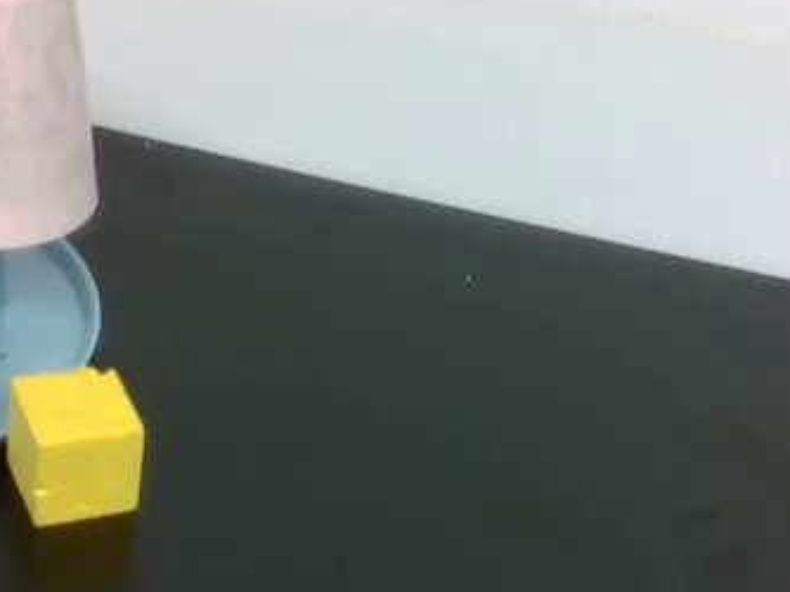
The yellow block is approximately 4 cm in width.
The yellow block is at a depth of 42 cm.
